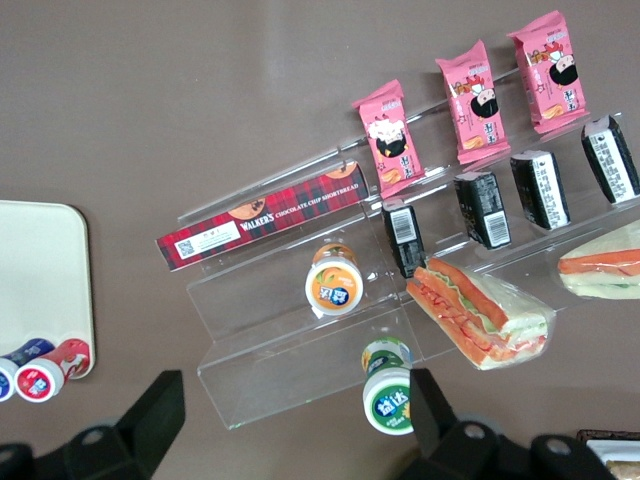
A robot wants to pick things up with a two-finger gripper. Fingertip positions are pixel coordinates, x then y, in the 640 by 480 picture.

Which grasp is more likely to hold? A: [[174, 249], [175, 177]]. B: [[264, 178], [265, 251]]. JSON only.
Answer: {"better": "B", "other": "finger_hits_object"}

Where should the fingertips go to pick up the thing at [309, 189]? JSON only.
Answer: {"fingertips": [[254, 189], [275, 240]]}

